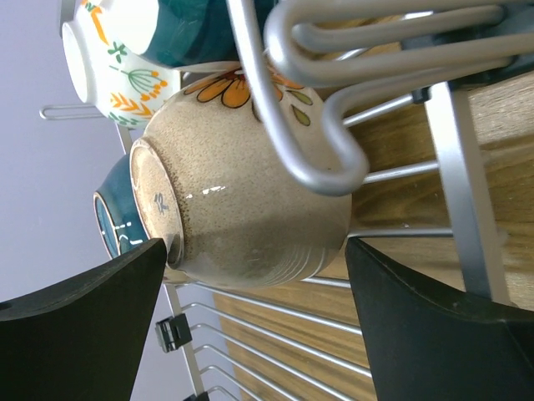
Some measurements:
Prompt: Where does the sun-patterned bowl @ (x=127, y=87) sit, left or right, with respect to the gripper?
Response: left

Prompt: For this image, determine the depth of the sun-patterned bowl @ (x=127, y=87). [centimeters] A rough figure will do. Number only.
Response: 23

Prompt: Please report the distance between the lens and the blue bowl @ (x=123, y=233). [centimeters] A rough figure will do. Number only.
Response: 22

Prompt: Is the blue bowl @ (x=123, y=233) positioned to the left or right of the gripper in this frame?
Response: left

